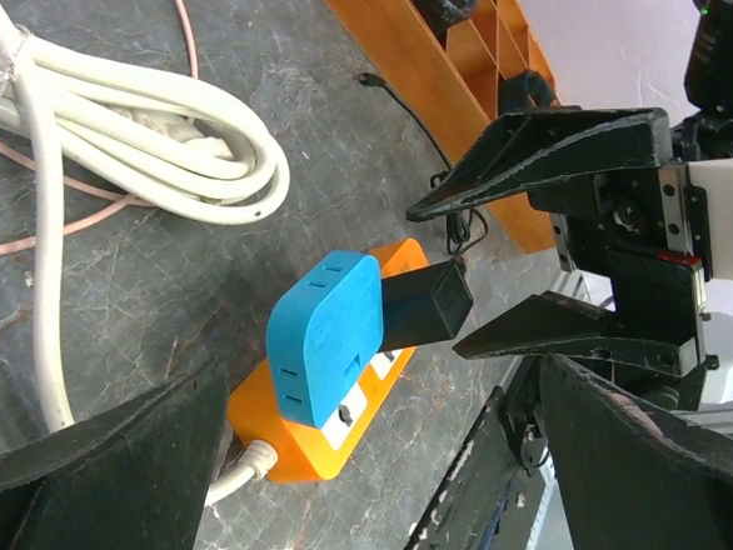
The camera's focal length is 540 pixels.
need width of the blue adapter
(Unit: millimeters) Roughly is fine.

68 mm

